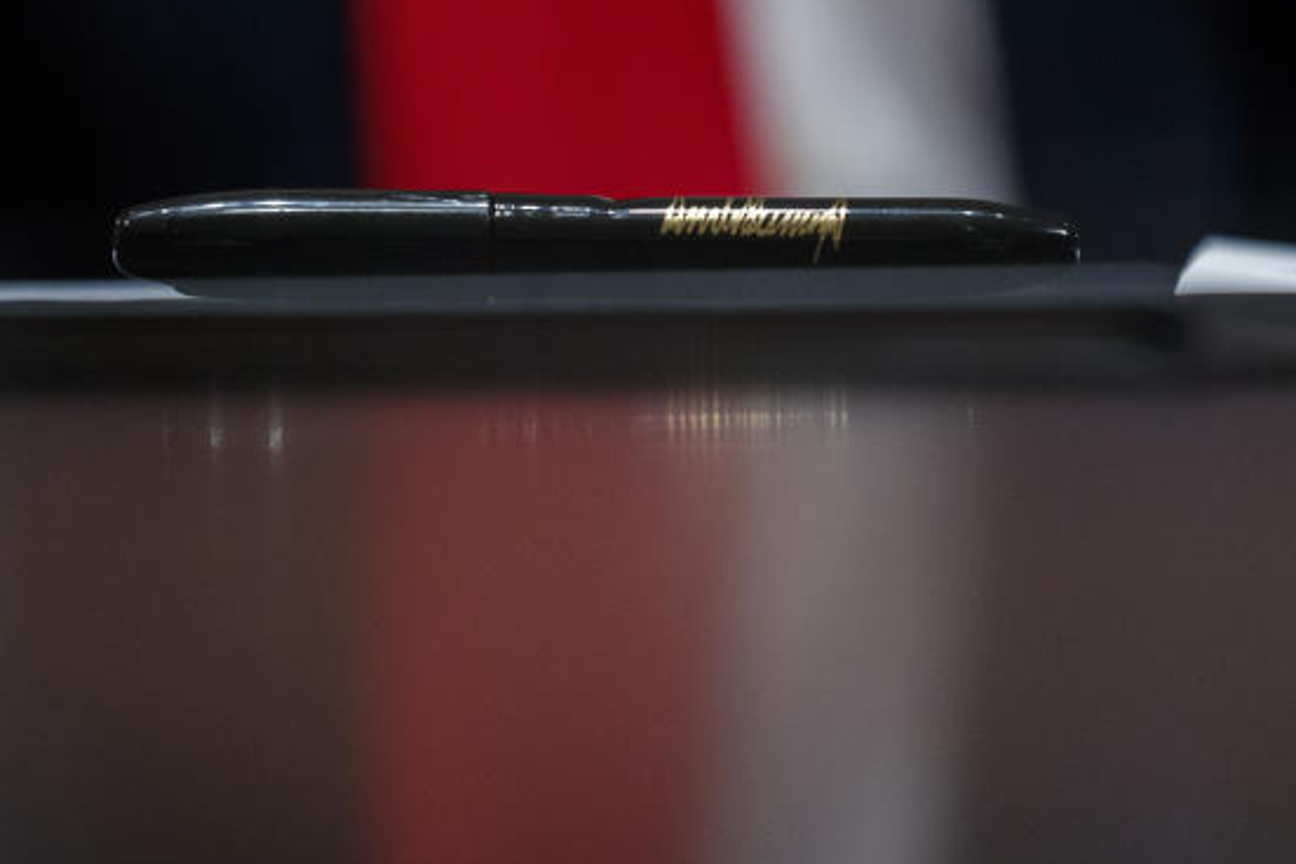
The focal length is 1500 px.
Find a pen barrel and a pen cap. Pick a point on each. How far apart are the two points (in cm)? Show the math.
Pen barrel: pixel (773, 233), depth ≈ 21.4 cm
Pen cap: pixel (299, 233), depth ≈ 21.2 cm
Difference across the image ≈ 6.7 cm
Depth difference = 21.4 − 21.2 = 0.2 cm
Total distance = √(difference across the image² + depth difference²) = √(6.7² + 0.2²) = 6.7 cm
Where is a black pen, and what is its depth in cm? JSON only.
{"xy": [569, 233], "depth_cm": 21.6}
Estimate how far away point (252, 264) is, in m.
0.213
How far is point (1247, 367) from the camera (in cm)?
19.0
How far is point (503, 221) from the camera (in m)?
0.215
